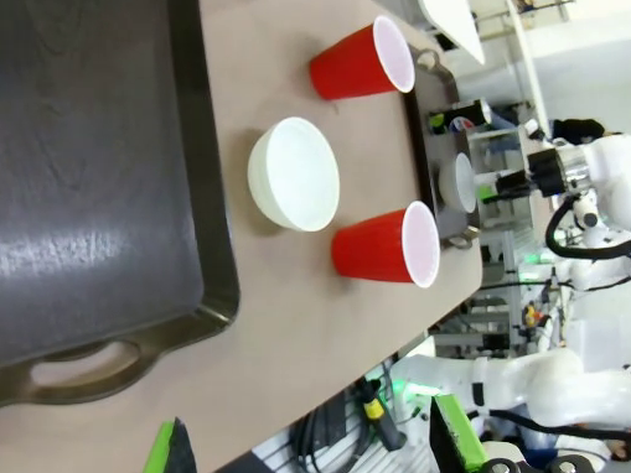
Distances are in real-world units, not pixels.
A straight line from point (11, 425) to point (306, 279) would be 34.0 cm long.
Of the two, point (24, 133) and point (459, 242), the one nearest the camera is point (24, 133).
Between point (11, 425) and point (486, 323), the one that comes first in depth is point (11, 425).
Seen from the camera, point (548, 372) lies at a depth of 78.9 cm.
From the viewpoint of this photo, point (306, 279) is 50.1 cm away.
